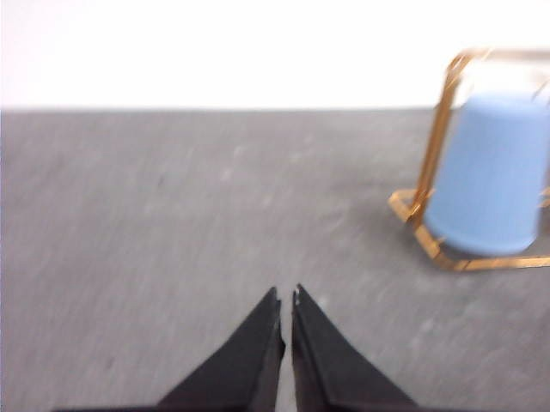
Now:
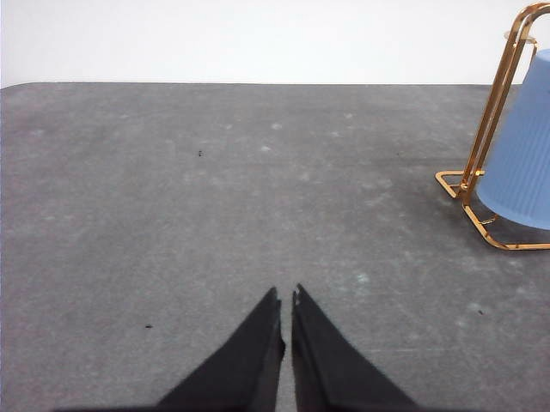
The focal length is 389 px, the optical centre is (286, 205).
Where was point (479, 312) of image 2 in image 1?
[432, 330]
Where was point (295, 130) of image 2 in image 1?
[256, 155]
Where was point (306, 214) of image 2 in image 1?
[268, 239]
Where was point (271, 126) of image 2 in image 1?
[232, 152]
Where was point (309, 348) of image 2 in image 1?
on the gripper
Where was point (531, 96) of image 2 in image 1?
[468, 128]
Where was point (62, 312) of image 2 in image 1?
[20, 352]
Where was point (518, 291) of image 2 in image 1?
[468, 309]
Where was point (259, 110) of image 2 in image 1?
[220, 136]
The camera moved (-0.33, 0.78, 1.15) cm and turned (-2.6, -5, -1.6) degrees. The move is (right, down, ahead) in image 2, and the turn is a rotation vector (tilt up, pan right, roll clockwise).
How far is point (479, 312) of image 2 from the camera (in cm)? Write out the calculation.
In image 1: (432, 330)
Lens distortion: small
Without the rotation = (432, 330) rotated by (2.6, 5, 1.6) degrees = (466, 320)
Shift in x = 466 - 479 = -13 px
Pixels from centre = 466 - 286 = 180 px
Depth = (focal length * move right - pixels from centre * move ahead) / shift = (389 * (-0.33) - 180 * 1.15) / (-13) = (-128.37 - 207) / (-13) = -335.37 / (-13) = 25.8 cm
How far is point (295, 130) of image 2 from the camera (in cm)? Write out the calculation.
In image 1: (256, 155)
Lens distortion: small
Without the rotation = (256, 155) rotated by (2.6, 5, 1.6) degrees = (292, 137)
Shift in y = 137 - 130 = 7 px, too small to triangulate
Depth by eye ≈ 52.9 cm
